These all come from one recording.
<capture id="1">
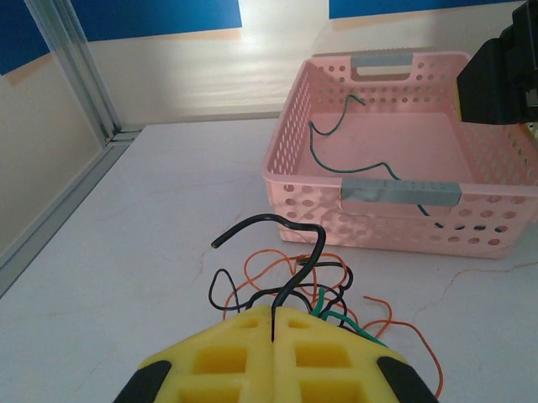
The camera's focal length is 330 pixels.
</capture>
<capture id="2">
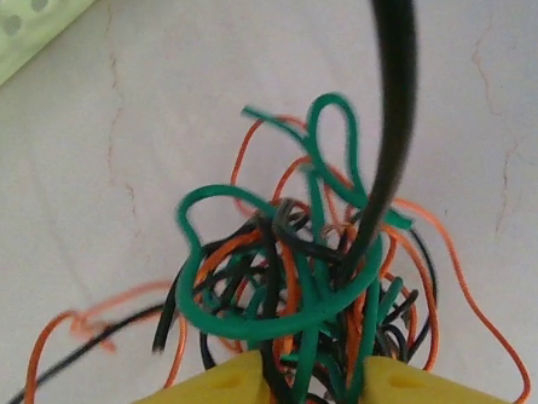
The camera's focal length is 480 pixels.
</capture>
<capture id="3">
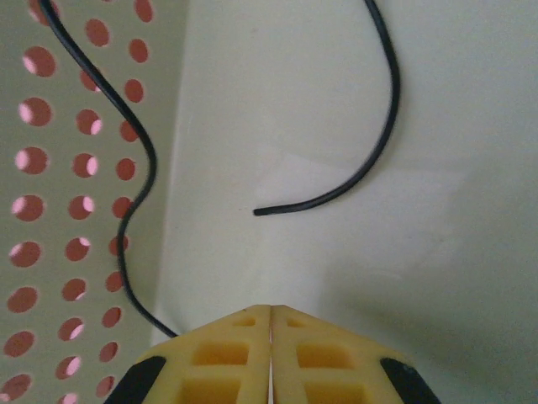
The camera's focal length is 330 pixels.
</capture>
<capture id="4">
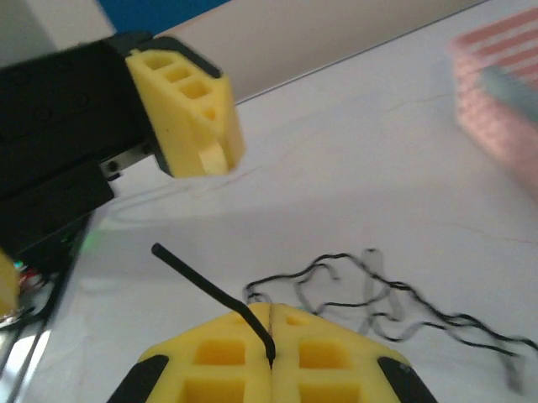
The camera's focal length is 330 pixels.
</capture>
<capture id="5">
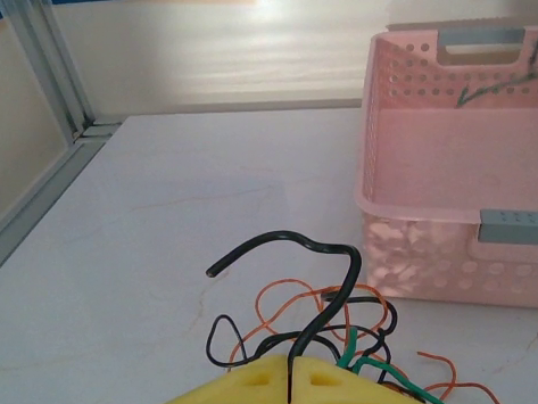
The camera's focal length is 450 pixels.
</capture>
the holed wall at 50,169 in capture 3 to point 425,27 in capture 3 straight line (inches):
4.7
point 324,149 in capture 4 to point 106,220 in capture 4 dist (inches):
11.3
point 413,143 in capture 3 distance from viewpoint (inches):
3.6
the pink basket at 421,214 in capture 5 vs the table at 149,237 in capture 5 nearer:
pink basket
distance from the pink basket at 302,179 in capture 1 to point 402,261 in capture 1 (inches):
4.6
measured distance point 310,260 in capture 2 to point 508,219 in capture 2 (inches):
4.6
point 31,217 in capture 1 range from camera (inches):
17.7
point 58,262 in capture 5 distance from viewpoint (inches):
14.3
